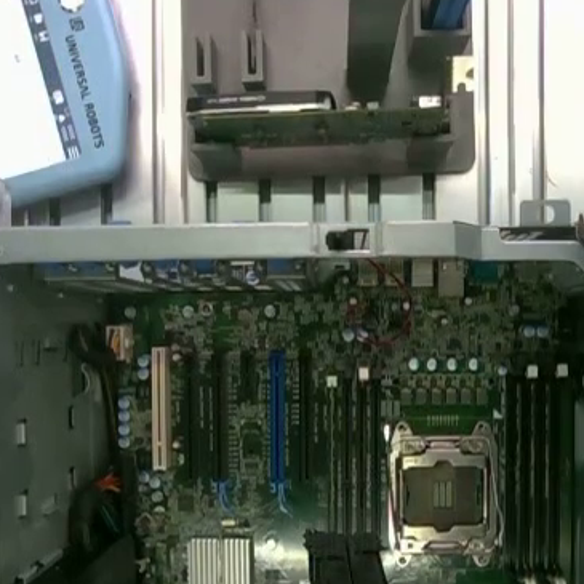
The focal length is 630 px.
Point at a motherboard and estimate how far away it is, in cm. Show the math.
Location: (388, 399)
Endpoints: (119, 439), (568, 439)
Size in the image = 568 - 119 = 449 px
Actual size: about 31.8 cm
Distance from the camera = focal length * actual size / size in the image = 630 * 31.8 / 449 = 44.6 cm
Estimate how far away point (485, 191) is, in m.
0.46
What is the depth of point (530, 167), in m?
0.46
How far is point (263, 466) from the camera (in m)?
0.45
